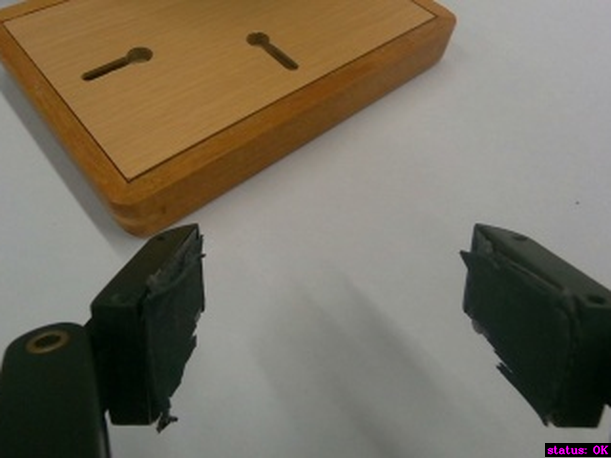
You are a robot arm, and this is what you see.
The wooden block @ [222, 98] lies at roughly 15.1 centimetres from the camera.
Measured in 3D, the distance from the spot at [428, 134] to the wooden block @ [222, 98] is 8.8 centimetres.
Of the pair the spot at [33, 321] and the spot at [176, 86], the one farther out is the spot at [176, 86].
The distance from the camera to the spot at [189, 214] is 14.9 centimetres.
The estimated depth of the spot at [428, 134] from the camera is 17.8 centimetres.
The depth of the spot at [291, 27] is 17.5 centimetres.
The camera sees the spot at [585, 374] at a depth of 6.7 centimetres.
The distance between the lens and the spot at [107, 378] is 6.8 centimetres.
